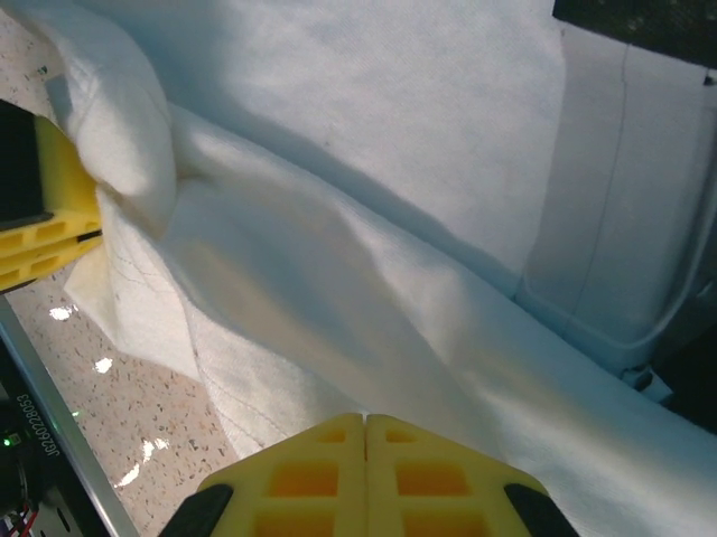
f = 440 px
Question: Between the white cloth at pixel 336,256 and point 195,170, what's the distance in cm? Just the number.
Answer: 5.7

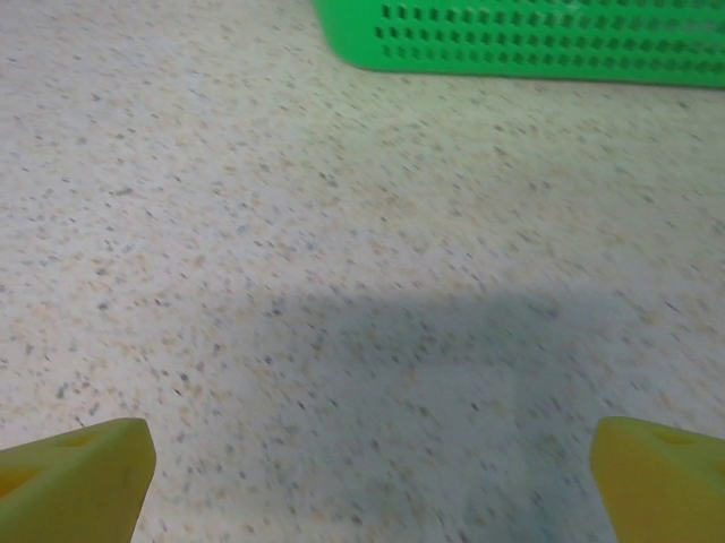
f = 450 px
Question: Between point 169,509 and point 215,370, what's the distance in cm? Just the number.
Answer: 4.9

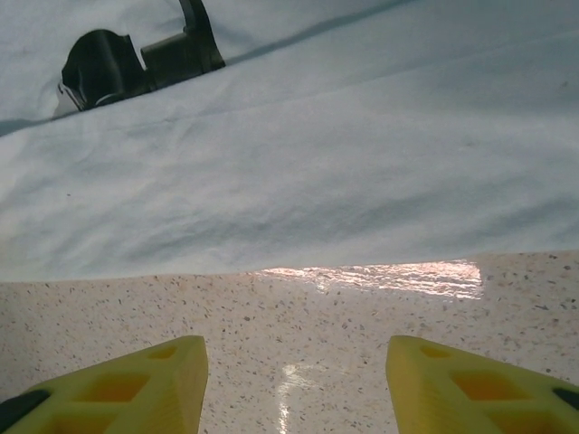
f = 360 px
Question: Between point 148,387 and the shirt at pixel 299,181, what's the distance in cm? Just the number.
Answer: 12.5

